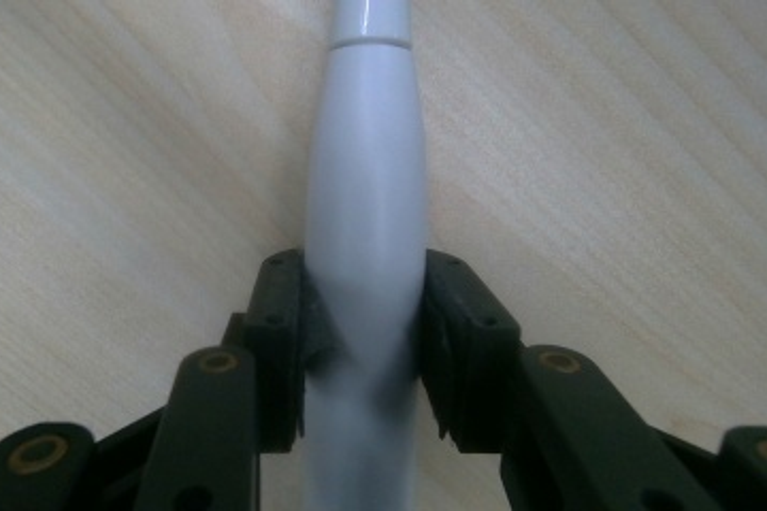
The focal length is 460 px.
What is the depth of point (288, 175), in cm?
11.1
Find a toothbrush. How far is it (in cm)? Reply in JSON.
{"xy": [365, 224], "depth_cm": 8.3}
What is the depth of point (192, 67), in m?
0.106
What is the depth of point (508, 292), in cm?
11.6
